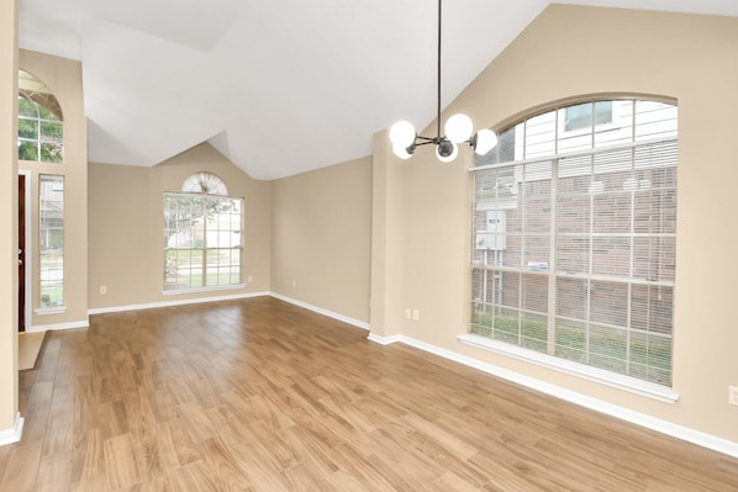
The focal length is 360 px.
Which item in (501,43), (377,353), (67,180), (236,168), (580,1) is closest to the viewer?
(580,1)

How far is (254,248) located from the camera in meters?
7.52

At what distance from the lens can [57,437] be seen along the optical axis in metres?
2.47

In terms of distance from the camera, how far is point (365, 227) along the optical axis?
17.2 ft

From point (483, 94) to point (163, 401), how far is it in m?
4.00

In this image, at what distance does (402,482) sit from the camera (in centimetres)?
202

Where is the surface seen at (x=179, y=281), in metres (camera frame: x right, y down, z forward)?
(-3.48, 0.66, 6.79)

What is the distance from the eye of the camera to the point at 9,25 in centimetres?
238

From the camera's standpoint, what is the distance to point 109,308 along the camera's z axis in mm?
6020

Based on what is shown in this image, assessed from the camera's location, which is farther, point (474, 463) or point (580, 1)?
point (580, 1)

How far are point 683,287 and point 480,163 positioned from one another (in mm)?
2027

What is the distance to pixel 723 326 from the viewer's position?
2283 mm

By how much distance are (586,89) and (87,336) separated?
620cm

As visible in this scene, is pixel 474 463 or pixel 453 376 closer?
pixel 474 463

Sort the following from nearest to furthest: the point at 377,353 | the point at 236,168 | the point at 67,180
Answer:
1. the point at 377,353
2. the point at 67,180
3. the point at 236,168

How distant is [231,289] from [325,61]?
16.4 feet

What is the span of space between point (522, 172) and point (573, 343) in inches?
63.8

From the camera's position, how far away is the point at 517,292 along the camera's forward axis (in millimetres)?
3510

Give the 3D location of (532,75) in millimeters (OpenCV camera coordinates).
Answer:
(1470, -1528, 3198)

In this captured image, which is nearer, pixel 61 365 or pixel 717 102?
pixel 717 102

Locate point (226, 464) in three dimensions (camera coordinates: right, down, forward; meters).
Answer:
(-0.84, 1.29, 2.18)

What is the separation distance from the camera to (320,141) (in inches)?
209

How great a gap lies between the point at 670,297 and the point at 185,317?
5.99m
